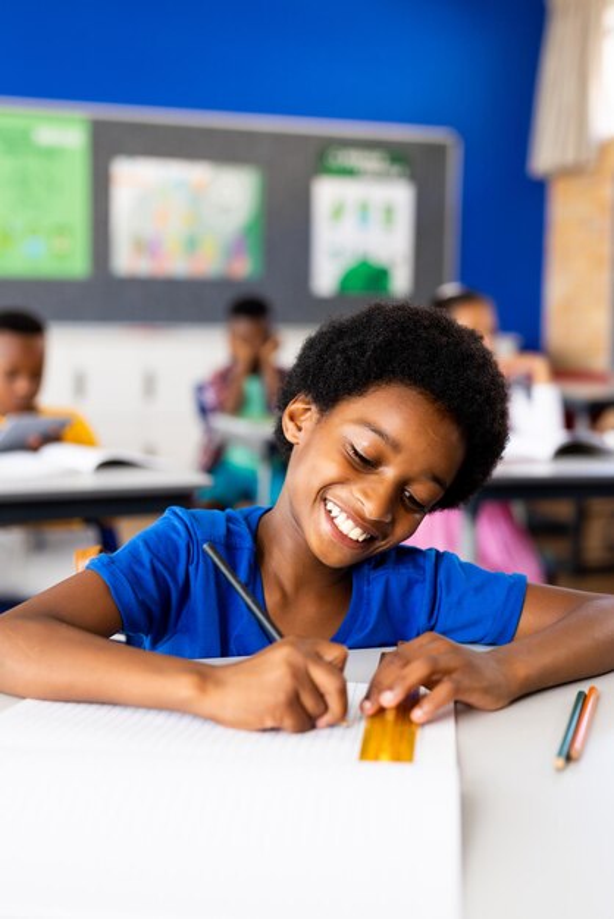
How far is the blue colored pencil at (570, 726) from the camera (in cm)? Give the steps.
Edges: (584, 690), (558, 770)
True size parallel to the image plane: about 6.1 cm
Size in pixels = sqrt((584 - 558)^2 + (770 - 690)^2) = 84 px
Focal length: about 1090 px
Distance = focal length * true size / size in pixels = 1090 * 6.1 / 84 = 79.2 cm
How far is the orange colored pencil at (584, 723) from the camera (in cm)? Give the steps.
Edges: (595, 686), (573, 762)
True size parallel to the image plane: about 6.0 cm
Size in pixels = sqrt((595 - 573)^2 + (762 - 686)^2) = 79 px
Distance = focal length * true size / size in pixels = 1090 * 6.0 / 79 = 82.8 cm
